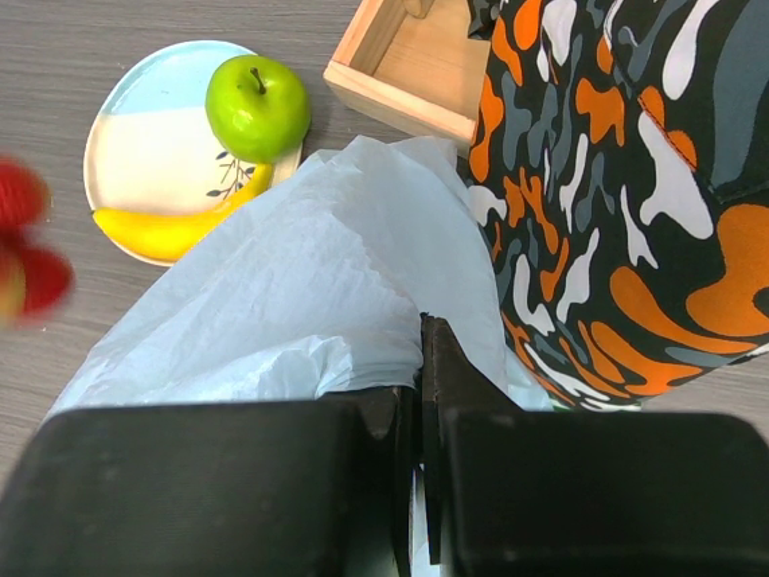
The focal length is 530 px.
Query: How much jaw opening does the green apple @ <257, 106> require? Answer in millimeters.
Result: The green apple @ <257, 106>: about 76 millimeters.
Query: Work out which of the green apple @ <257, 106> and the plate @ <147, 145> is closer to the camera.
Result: Looks like the green apple.
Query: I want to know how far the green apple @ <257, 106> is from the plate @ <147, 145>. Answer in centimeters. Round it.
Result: The distance is about 16 centimeters.
